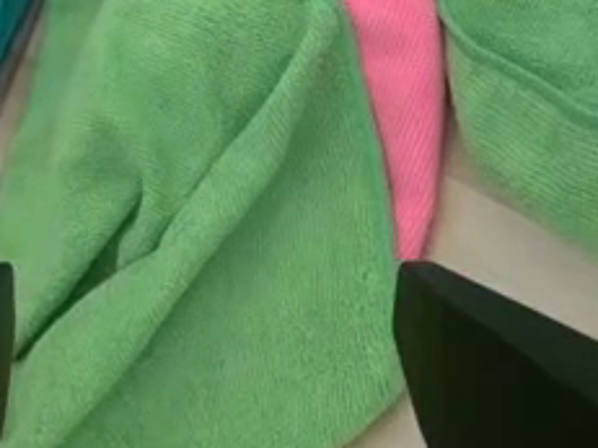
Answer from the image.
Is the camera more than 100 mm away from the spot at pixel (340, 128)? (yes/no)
Yes
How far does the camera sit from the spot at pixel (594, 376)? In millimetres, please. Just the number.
81
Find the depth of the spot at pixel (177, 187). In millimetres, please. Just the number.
310
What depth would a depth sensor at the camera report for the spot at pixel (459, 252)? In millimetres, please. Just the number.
295
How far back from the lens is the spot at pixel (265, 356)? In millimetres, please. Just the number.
305
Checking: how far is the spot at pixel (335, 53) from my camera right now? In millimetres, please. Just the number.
287
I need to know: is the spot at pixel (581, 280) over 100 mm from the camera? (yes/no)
Yes
